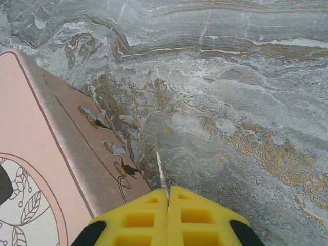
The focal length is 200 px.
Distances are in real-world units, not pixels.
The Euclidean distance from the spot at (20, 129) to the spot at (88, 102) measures 0.086 m.
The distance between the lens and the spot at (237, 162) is 0.156 m.
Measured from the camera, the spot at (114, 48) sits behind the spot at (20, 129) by 0.108 m.
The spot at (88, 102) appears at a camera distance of 0.199 m.
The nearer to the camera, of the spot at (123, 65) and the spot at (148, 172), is the spot at (148, 172).
